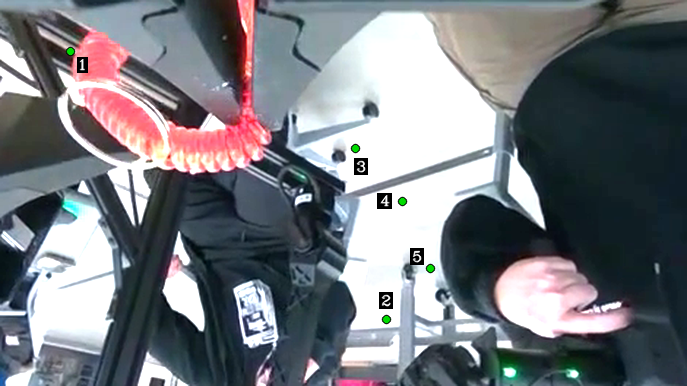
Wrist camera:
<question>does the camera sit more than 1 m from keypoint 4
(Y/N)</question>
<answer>Y</answer>
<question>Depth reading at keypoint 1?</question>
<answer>0.52 m</answer>
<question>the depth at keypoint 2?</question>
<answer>4.90 m</answer>
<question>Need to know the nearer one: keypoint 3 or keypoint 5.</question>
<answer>keypoint 3</answer>
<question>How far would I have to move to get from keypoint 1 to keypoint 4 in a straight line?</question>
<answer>2.17 m</answer>
